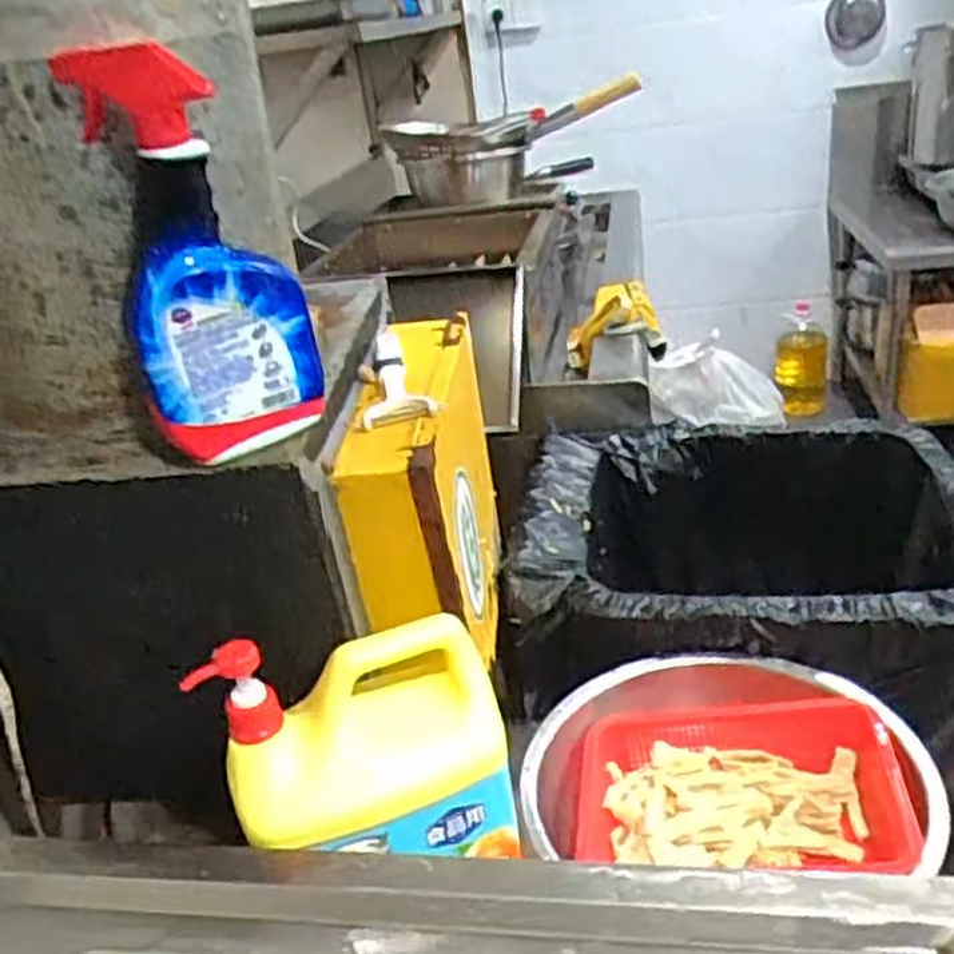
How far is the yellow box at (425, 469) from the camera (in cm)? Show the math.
Endpoints: (433, 318), (487, 664)
Physical size ≈ 33.1 cm
Apparent size = √((487 - 433)² + (664 - 318)²) = 350 px
Focal length ≈ 930 px
Distance = focal length × physical size / apparent size = 930 × 33.1 / 350 = 88.0 cm
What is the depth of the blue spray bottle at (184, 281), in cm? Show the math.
Endpoints: (133, 40), (255, 453)
Physical size ≈ 29.3 cm
Apparent size = √((255 - 133)² + (453 - 40)²) = 431 px
Distance = focal length × physical size / apparent size = 930 × 29.3 / 431 = 63.2 cm
